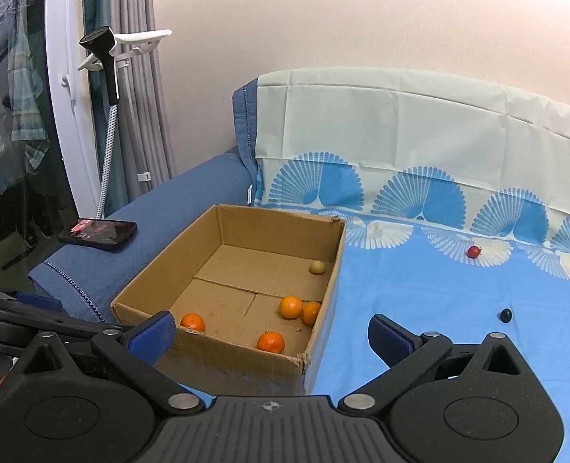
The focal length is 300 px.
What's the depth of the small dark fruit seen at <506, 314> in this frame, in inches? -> It's about 17.7 inches away.
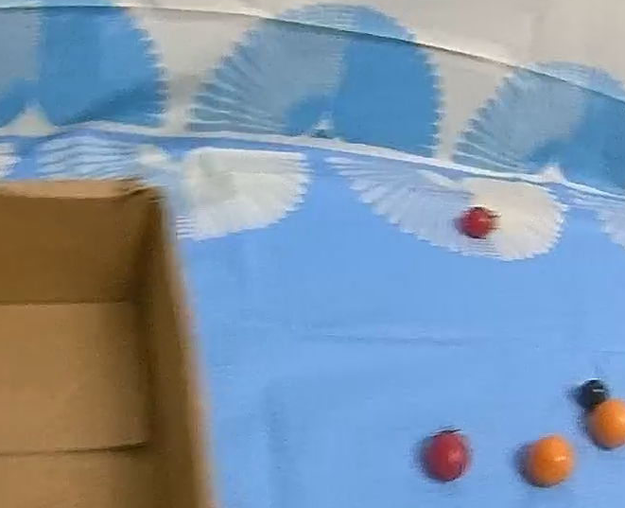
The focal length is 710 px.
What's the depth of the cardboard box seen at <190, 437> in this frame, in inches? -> It's about 12.5 inches away.
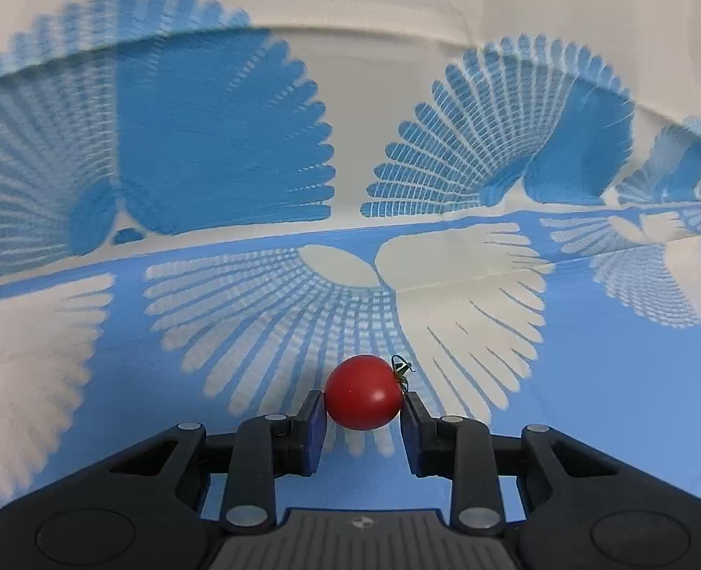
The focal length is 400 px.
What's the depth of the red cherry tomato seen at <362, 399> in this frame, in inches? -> It's about 5.3 inches away.
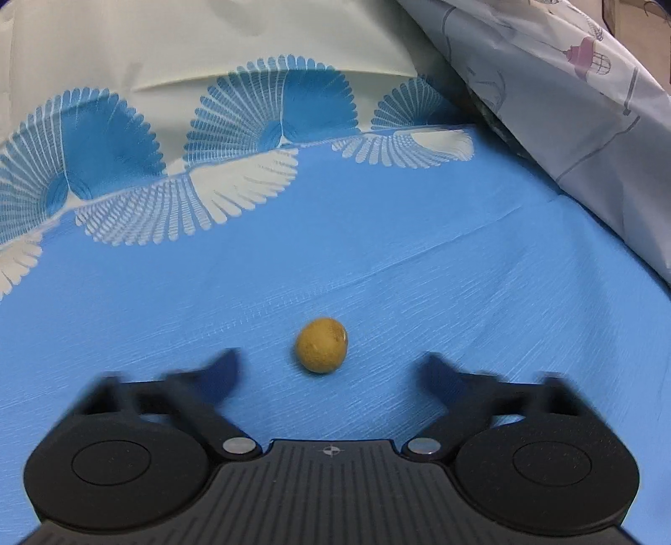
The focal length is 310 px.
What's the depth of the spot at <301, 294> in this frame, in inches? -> It's about 7.3 inches away.
